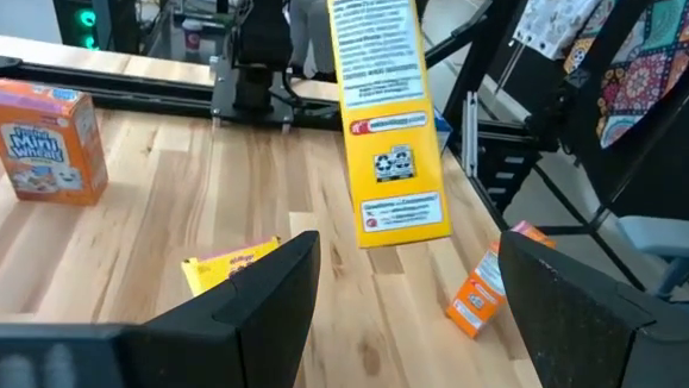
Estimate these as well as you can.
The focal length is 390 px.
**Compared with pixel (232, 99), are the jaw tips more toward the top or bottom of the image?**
Bottom

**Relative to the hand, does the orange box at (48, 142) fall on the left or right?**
Left

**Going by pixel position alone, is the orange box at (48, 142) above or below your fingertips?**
Above

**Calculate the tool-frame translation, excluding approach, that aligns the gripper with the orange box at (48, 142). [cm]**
33.0 centimeters left, then 3.3 centimeters down

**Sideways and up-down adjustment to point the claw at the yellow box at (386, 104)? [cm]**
0.8 centimeters left, then 3.0 centimeters up

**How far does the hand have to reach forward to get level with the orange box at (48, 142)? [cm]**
26.1 centimeters

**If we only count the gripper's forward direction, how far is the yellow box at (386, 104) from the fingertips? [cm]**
7.7 centimeters

